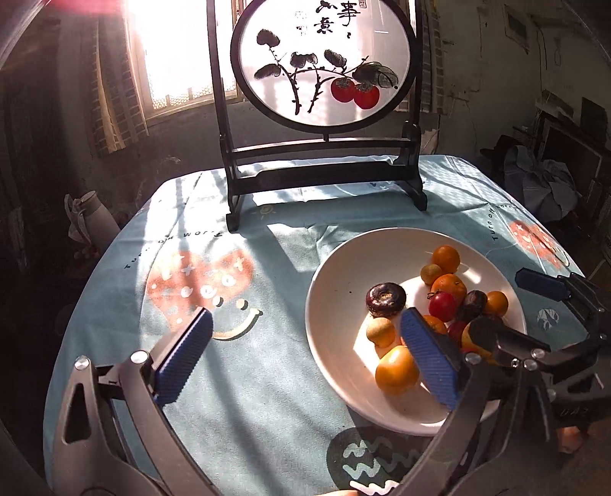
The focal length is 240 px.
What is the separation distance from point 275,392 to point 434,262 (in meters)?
0.236

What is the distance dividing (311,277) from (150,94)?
1.087 m

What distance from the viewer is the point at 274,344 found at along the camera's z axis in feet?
0.720

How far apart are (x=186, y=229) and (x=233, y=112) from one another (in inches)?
27.75

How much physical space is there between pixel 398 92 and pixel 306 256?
0.304 metres

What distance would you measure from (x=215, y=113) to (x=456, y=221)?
0.953 m

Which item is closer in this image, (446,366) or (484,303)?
(446,366)

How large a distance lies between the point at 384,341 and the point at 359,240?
134 mm

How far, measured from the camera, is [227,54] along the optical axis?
11.48 inches

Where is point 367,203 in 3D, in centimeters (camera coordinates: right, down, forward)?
(11.0, -7.0, 40.5)

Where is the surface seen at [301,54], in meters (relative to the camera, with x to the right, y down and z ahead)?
(-0.007, -0.300, 0.286)

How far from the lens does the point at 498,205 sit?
1.230 ft

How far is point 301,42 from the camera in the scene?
10.69 inches

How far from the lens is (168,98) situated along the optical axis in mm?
754

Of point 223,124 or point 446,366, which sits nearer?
point 446,366

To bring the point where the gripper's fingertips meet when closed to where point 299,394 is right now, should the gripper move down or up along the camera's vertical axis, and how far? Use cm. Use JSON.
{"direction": "down", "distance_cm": 10.2}

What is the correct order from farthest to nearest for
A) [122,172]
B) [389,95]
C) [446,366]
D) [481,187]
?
[122,172]
[481,187]
[389,95]
[446,366]

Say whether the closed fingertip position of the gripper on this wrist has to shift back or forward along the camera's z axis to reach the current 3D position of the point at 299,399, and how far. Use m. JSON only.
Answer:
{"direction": "forward", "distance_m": 0.044}

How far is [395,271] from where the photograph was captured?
0.277m

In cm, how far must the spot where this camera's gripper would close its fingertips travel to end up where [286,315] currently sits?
12.4

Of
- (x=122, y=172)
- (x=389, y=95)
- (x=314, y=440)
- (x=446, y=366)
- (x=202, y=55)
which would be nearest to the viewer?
(x=446, y=366)

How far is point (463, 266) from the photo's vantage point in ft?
0.882

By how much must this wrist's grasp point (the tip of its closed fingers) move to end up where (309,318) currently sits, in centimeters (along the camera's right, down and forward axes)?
(0.4, 3.3, 7.3)

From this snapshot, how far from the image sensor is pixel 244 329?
234 millimetres

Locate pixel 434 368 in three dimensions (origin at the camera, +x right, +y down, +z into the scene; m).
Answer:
(0.051, 0.050, 0.073)

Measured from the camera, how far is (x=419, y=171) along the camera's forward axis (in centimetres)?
52.0
